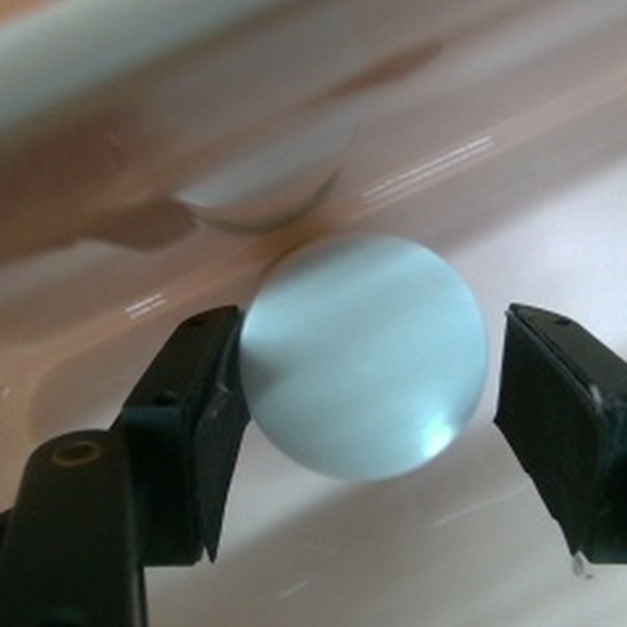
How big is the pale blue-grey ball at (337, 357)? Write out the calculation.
Actual span ≈ 3.9 cm
Endpoints: (241, 357), (487, 357)
Span in the image = 487 - 241 = 246 px
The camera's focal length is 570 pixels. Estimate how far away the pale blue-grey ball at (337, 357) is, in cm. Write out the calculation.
Distance from the camera = focal length × actual span / span in the image = 570 × 3.9 / 246 = 9.0 cm
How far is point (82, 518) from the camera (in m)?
0.058
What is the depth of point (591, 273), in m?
0.149
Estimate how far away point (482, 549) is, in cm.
15.3
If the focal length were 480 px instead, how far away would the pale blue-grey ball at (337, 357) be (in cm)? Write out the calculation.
Distance from the camera = focal length × actual span / span in the image = 480 × 3.9 / 246 = 7.6 cm
